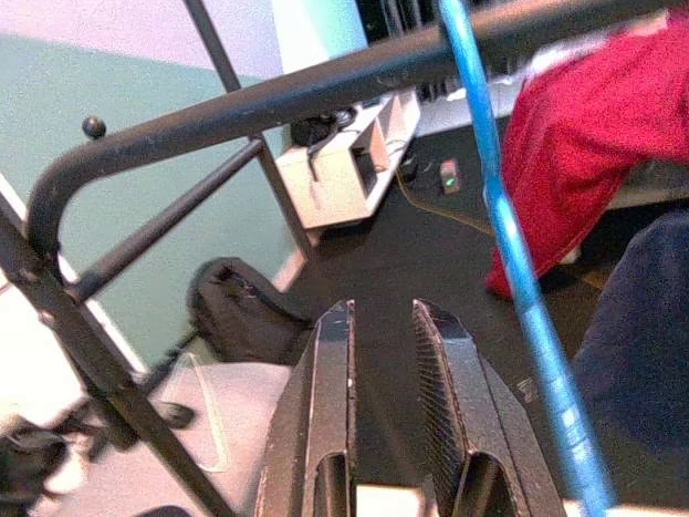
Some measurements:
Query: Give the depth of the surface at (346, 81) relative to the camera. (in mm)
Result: Roughly 154 mm
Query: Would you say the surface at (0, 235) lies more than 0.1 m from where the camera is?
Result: Yes
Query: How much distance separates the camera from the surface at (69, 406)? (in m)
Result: Roughly 1.049 m
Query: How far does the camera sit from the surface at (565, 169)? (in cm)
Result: Roughly 117.7 cm
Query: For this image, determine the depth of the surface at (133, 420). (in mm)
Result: Roughly 298 mm
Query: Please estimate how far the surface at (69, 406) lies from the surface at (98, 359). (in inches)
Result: Roughly 37.9 in
